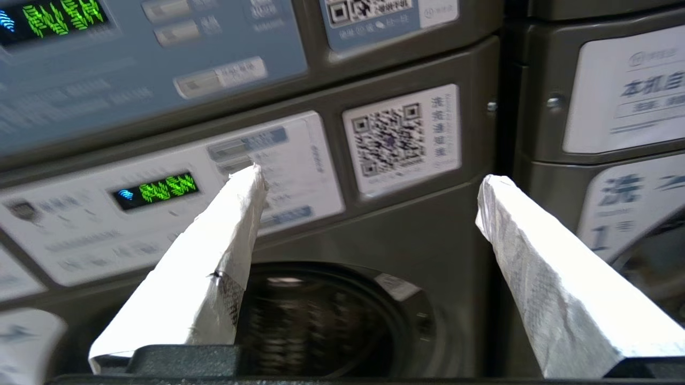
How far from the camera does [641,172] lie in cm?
34.9

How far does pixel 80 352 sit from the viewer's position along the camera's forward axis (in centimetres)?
44.3

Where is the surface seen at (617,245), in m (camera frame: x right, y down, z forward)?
(0.320, 0.057, 0.398)

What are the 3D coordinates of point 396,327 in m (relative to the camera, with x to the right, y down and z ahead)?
(0.085, 0.205, 0.543)

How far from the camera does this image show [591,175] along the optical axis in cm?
35.4

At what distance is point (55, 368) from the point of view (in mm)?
436

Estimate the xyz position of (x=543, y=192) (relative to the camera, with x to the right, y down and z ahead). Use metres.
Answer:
(0.222, -0.005, 0.381)

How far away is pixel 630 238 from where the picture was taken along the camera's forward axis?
39.2 centimetres

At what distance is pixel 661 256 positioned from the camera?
41.9 cm

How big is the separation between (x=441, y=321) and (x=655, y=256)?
0.932 ft

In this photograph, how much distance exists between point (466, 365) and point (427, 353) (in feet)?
0.228

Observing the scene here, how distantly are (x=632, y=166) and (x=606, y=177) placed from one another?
0.084 feet

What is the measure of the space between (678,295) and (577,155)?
314 millimetres

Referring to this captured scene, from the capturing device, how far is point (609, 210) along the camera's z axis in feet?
1.218

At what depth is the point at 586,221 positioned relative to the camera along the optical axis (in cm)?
37.8

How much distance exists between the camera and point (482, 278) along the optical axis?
18.04 inches
